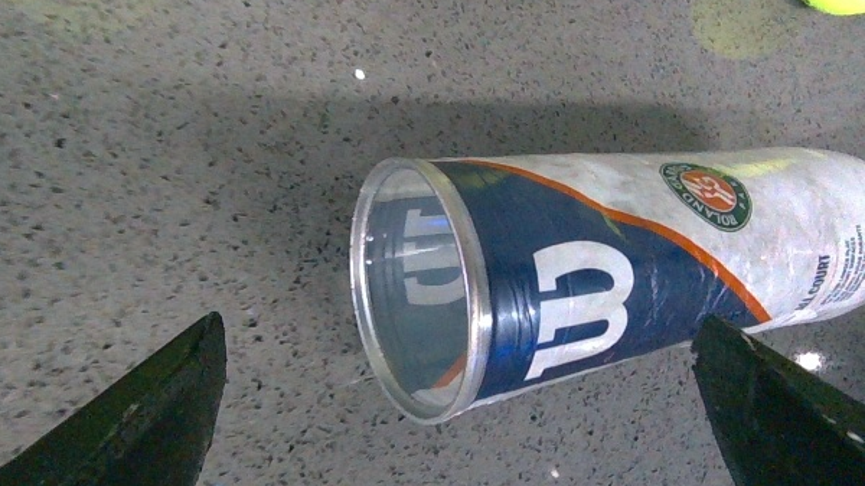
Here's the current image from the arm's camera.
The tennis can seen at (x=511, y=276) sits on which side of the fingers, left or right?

That's right.

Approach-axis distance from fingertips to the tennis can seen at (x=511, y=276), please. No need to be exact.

Roughly 3 centimetres.

